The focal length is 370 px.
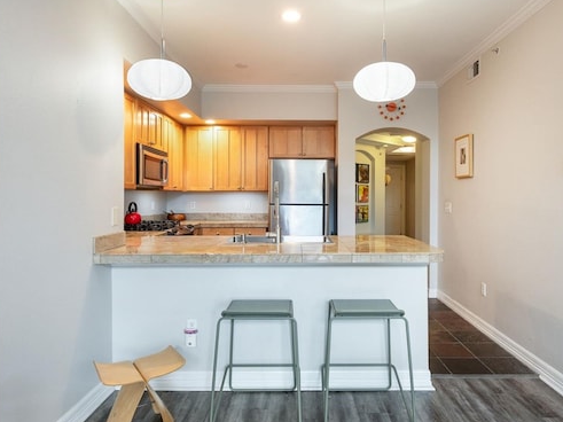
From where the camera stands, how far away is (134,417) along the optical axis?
6.85 ft

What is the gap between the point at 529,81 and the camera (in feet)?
8.59

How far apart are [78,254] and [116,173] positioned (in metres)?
0.64

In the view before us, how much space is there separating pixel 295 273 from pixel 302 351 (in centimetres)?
50

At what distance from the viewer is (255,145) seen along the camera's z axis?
16.4 feet

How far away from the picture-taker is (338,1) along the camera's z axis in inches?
102

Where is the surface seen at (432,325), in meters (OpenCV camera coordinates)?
(1.45, 1.10, 3.45)

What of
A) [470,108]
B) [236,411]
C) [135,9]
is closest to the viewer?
[236,411]

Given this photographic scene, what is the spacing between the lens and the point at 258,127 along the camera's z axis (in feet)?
16.3

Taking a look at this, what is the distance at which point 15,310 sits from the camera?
162cm

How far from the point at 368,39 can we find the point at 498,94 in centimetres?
120

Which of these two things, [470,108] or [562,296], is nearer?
[562,296]

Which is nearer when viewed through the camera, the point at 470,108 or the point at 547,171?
the point at 547,171

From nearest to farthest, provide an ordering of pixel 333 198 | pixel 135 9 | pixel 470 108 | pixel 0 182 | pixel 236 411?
pixel 0 182
pixel 236 411
pixel 135 9
pixel 470 108
pixel 333 198

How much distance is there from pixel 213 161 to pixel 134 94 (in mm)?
1668

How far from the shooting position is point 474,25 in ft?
9.53

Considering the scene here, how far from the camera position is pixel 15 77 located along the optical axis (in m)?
1.60

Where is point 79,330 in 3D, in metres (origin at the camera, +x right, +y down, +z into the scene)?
(-1.11, 0.66, 2.08)

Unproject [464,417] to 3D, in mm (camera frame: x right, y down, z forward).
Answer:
(1025, 1155, 1999)

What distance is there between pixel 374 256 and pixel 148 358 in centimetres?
138

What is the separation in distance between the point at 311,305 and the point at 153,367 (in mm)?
971

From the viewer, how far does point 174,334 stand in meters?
2.37

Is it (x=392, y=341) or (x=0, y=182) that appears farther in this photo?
(x=392, y=341)
